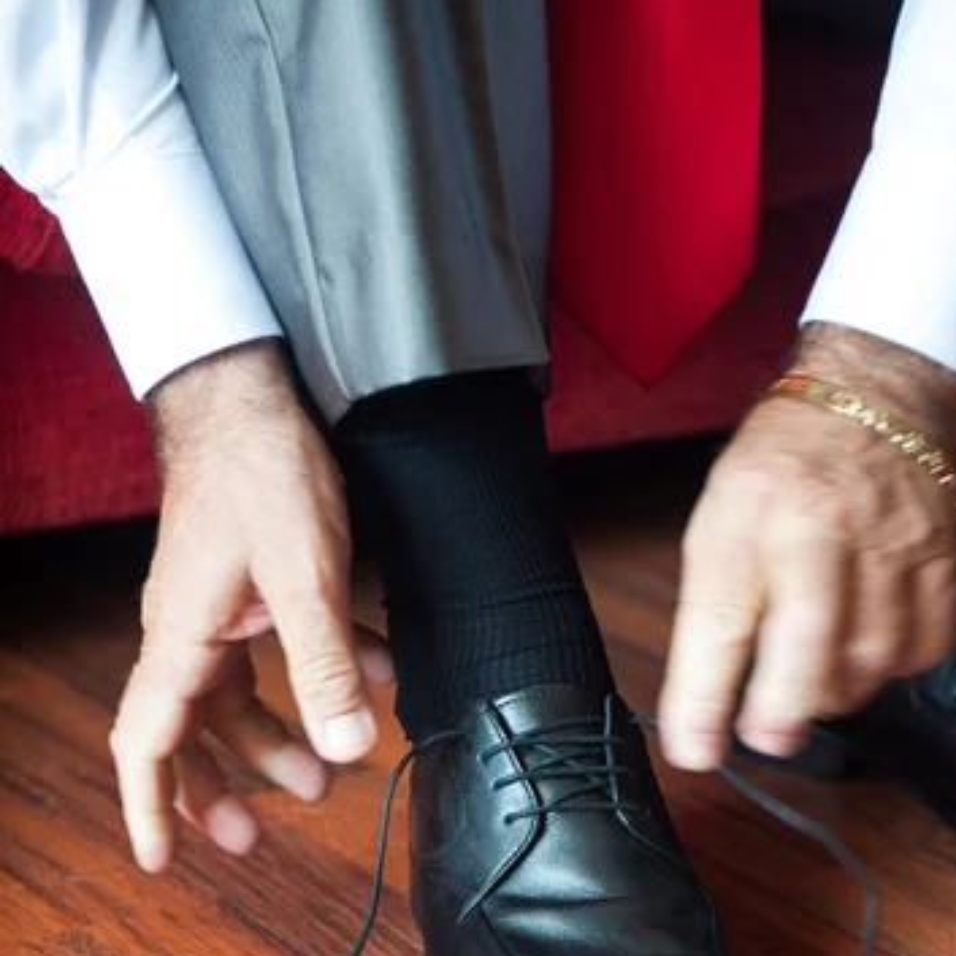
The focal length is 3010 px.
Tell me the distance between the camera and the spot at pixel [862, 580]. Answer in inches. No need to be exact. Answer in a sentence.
The scene depth at the spot at pixel [862, 580] is 35 inches.
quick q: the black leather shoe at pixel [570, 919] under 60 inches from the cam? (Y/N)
Y
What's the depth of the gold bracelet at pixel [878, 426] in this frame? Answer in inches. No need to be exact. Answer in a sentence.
From the viewpoint of this photo, the gold bracelet at pixel [878, 426] is 37 inches away.
